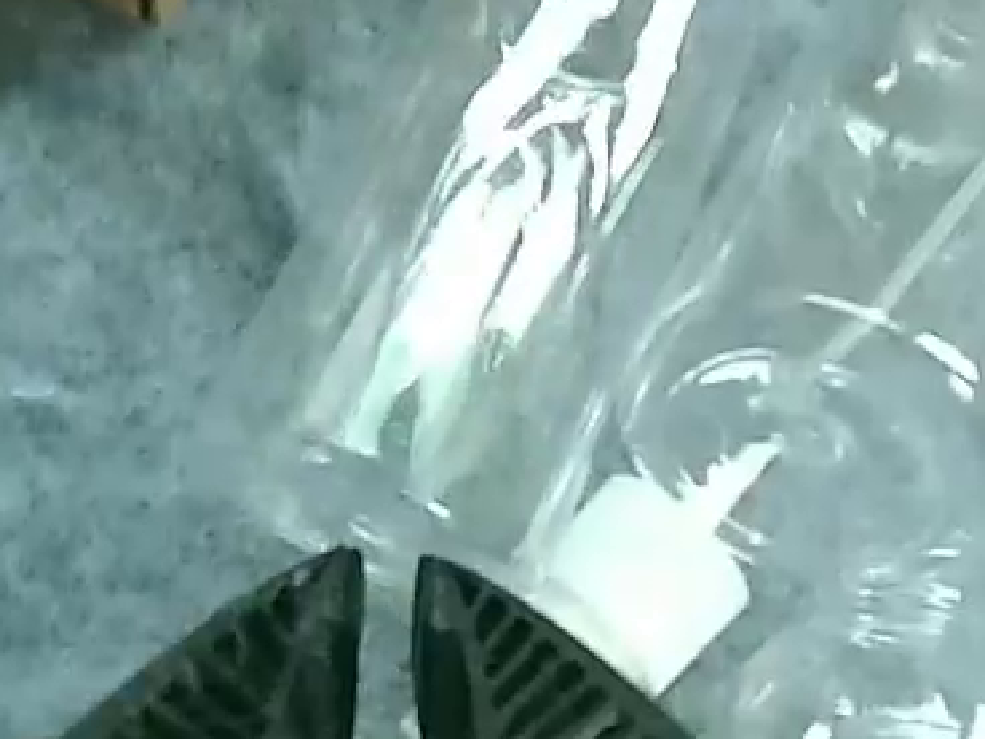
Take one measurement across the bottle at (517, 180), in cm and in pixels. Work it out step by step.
Real span: about 4.6 cm
Endpoints: (374, 107), (672, 260)
Apparent span = sqrt((672 - 374)^2 + (260 - 107)^2) = 335 px
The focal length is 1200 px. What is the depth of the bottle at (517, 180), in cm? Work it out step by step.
Depth = focal length * real span / apparent span = 1200 * 4.6 / 335 = 16.5 cm
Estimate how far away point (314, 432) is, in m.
0.147
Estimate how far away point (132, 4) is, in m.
0.154
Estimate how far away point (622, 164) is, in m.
0.169
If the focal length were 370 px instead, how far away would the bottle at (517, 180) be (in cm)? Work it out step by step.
Depth = focal length * real span / apparent span = 370 * 4.6 / 335 = 5.1 cm
